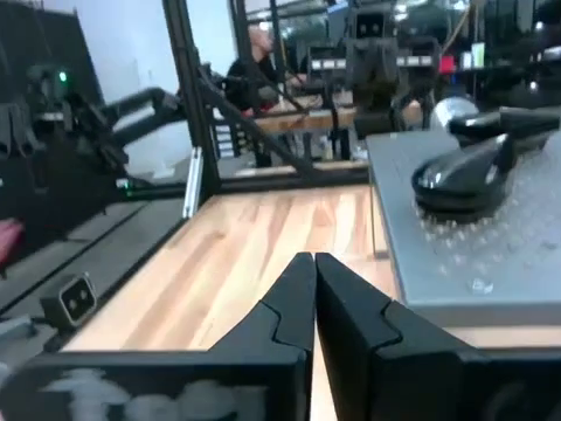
Check which of the point at <156, 62> and the point at <340, 288> is farther from the camera. The point at <156, 62>.
What's the depth to the point at <379, 270>? Round it. ~45 centimeters.
In this picture, how far from the camera is the point at <111, 345>? Round it. ~39 centimeters.
How far is the point at <130, 291> from where the picture was taken? Round it. ~49 centimeters.
